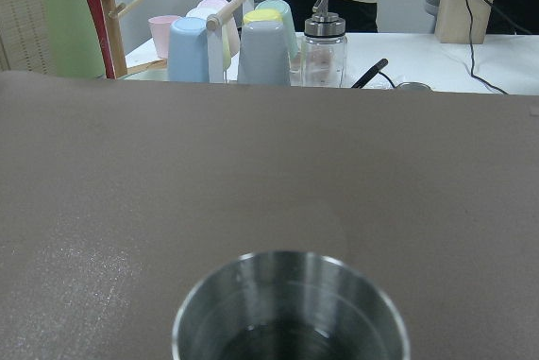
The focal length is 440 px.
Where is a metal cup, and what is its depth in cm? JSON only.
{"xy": [278, 319], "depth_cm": 11.5}
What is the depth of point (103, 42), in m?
0.703
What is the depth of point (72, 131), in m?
0.447
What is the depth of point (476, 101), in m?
0.472
